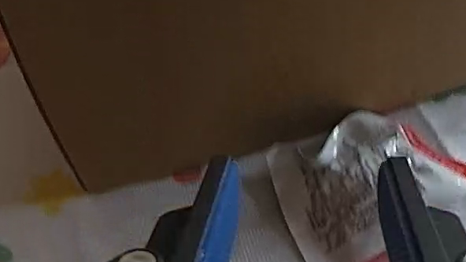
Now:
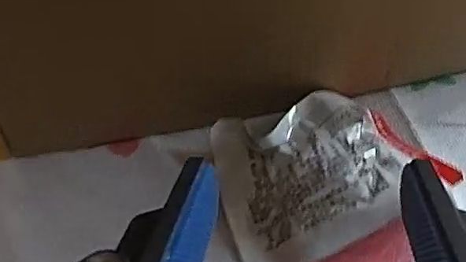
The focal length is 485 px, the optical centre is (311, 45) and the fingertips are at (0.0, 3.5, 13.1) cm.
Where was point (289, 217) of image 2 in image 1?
[343, 223]
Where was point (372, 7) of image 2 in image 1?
[397, 39]
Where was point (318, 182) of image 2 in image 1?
[365, 191]
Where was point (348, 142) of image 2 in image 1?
[386, 155]
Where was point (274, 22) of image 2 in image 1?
[314, 59]
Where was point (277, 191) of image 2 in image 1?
[331, 202]
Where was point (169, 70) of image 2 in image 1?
[226, 107]
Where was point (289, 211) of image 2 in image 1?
[343, 217]
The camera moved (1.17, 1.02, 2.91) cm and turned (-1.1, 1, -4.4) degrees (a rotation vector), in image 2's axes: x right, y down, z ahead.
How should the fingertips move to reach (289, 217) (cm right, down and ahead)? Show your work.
Match in image 1: (343, 223)
Lens distortion: small
Without the rotation = (343, 223) rotated by (1.1, -1, 4.4) degrees = (321, 214)
Parallax in x = 321 − 289 = 32 px
Pixels from centre = 321 − 311 = 10 px
Depth = (focal length × move right − pixels from centre × move ahead) / parallax = (485 × 1.17 − 10 × 2.91) / 32 = (567.45 − 29.1) / 32 = 538.35 / 32 = 16.8 cm
Right of the camera ≈ -0.8 cm
Down from the camera ≈ 6.2 cm
Offset = (right, down, depth) − fingertips = (-0.8, 6.2, 16.8) − (0.0, 3.5, 13.1) = (-0.8, 2.7, 3.7) cm
Between the fingers? no
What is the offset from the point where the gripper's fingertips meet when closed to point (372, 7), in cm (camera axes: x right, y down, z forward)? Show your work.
Match in image 1: (397, 39)
Lens distortion: small
Without the rotation = (397, 39) rotated by (1.1, -1, 4.4) degrees = (389, 36)
Parallax in y = 36 − 7 = 29 px
Pixels from centre = 36 − 45 = -9 px
Depth = (focal length × move down − pixels from centre × move ahead) / parallax = (485 × 1.02 − (-9) × 2.91) / 29 = (494.7 − (-26.19)) / 29 = 520.89 / 29 = 18.0 cm
Right of the camera = (x − centre x) × depth / focal length = (372 − 311) × 18.0 / 485 = 2.3 cm
Down from the camera = (y − centre y) × depth / focal length = (7 − 45) × 18.0 / 485 = -1.4 cm
Offset = (right, down, depth) − fingertips = (2.3, -1.4, 18.0) − (0.0, 3.5, 13.1) = (2.3, -4.9, 4.9) cm
Between the fingers? no
